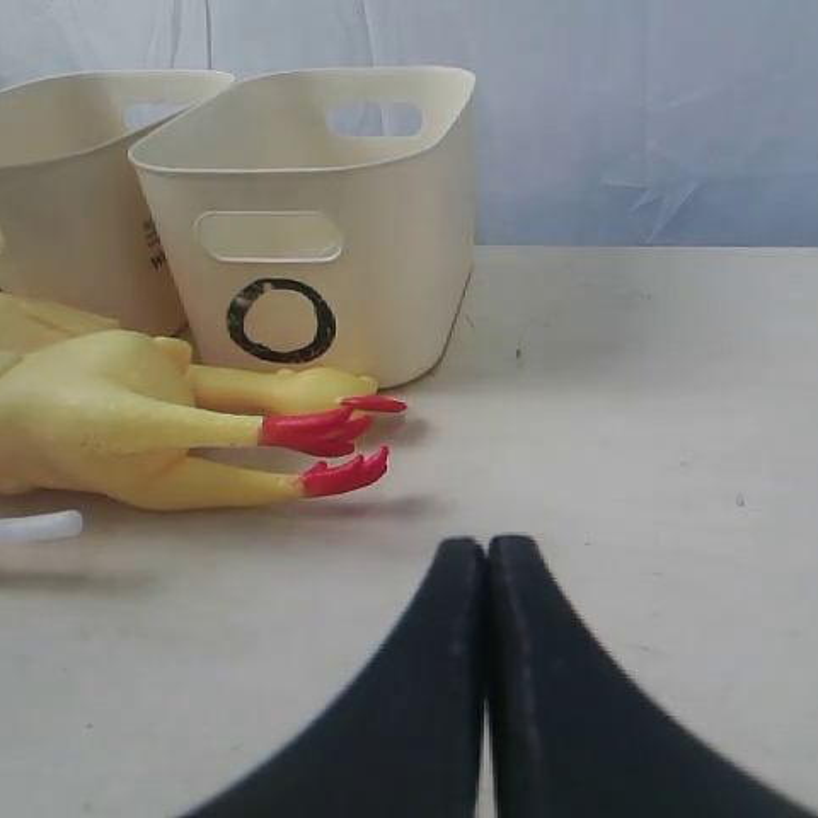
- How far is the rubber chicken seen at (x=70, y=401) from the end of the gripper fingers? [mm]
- 324 millimetres
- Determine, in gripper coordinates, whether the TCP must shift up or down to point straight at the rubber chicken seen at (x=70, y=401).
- down
